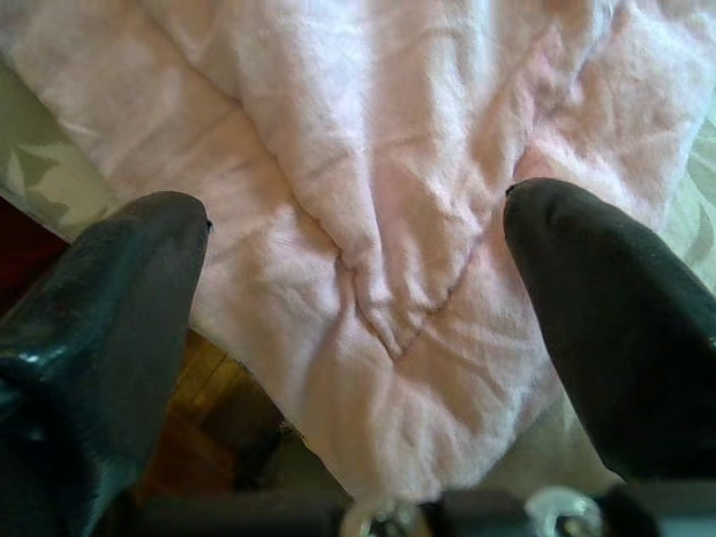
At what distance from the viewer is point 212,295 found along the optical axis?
14.6 centimetres

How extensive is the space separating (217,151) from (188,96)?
2.0 centimetres

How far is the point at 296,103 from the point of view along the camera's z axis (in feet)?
0.428

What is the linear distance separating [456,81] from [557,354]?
90mm

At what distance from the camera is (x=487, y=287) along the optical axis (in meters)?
0.133

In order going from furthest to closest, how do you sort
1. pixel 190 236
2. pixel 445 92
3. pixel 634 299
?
pixel 445 92, pixel 190 236, pixel 634 299

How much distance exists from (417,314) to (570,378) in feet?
0.196

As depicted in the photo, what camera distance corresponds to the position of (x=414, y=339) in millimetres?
137

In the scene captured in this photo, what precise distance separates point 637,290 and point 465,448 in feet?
0.284

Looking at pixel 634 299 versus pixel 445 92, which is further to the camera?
pixel 445 92

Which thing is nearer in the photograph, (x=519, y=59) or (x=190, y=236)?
(x=190, y=236)

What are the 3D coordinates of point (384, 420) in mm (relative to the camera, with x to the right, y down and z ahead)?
(8, 45, 136)

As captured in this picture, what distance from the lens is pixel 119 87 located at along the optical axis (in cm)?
15.0

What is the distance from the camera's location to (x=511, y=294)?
13.2 centimetres

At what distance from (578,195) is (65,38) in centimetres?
16.6

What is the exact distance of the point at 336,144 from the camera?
13.2 centimetres

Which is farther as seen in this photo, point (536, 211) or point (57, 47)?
point (57, 47)

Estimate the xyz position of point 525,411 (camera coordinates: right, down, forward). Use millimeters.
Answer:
(49, 42, 135)

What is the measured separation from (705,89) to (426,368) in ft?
0.403

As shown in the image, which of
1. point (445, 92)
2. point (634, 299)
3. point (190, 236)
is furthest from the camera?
point (445, 92)

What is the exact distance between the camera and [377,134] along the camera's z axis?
0.441 ft

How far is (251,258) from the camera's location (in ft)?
0.459

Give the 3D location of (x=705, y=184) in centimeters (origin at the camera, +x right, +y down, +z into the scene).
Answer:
(11.4, -2.7, 15.1)
